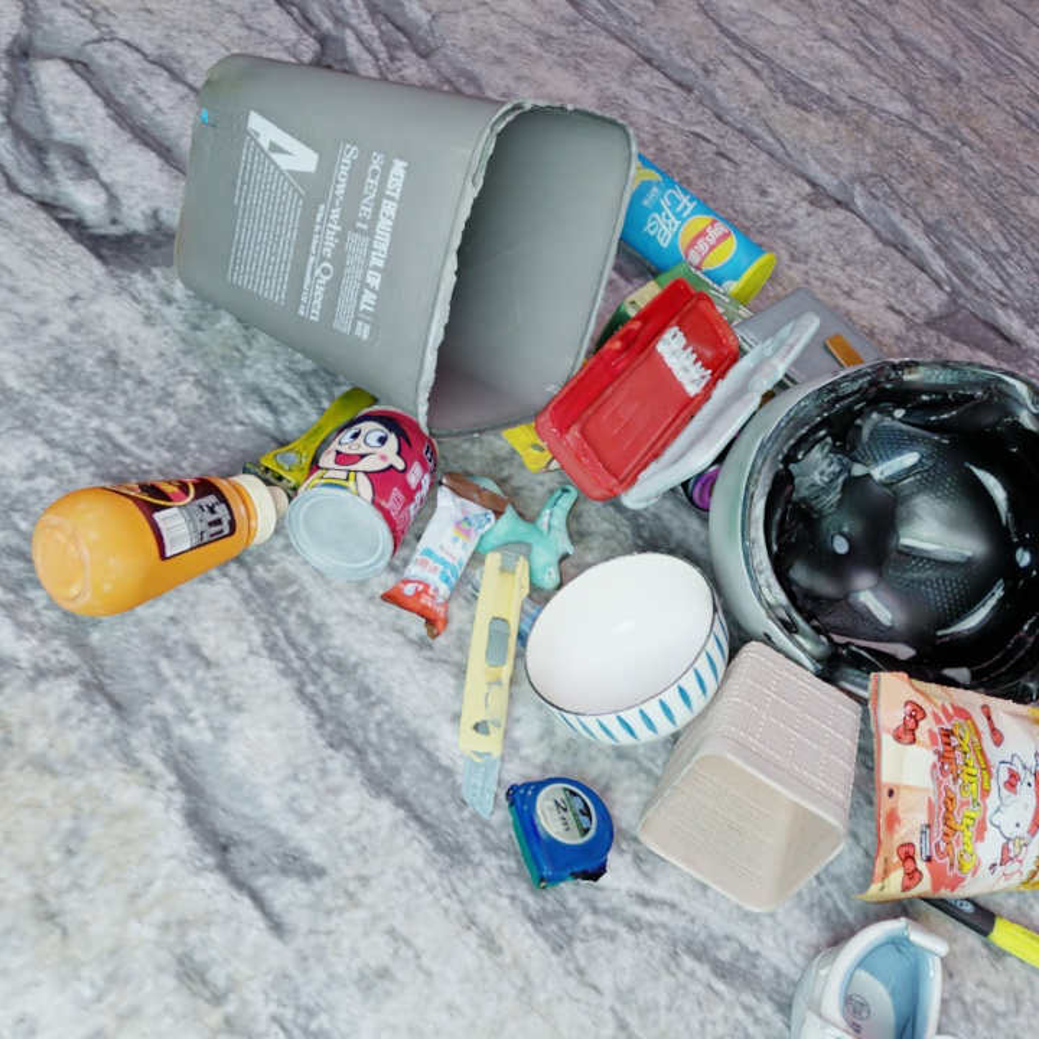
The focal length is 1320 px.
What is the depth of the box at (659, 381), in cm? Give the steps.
Edges: (626, 506), (817, 316)
True size across the line of sight: about 17.6 cm
Size in pixels = sqrt((817 - 626)^2 + (506 - 316)^2) = 269 px
Depth = focal length * true size / size in pixels = 1320 * 17.6 / 269 = 86.4 cm
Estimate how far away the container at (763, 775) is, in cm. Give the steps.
Edges: (829, 684), (708, 885)
True size across the line of sight: about 13.2 cm
Size in pixels = sqrt((829 - 708)^2 + (885 - 684)^2) = 235 px
Depth = focal length * true size / size in pixels = 1320 * 13.2 / 235 = 74.1 cm
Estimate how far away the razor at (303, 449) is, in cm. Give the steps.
Edges: (264, 480), (374, 398)
True size across the line of sight: about 8.7 cm
Size in pixels = sqrt((374 - 264)^2 + (480 - 398)^2) = 137 px
Depth = focal length * true size / size in pixels = 1320 * 8.7 / 137 = 83.8 cm
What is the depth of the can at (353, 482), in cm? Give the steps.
Edges: (406, 414), (317, 569)
True size across the line of sight: about 10.6 cm
Size in pixels = sqrt((406 - 317)^2 + (569 - 414)^2) = 179 px
Depth = focal length * true size / size in pixels = 1320 * 10.6 / 179 = 78.2 cm
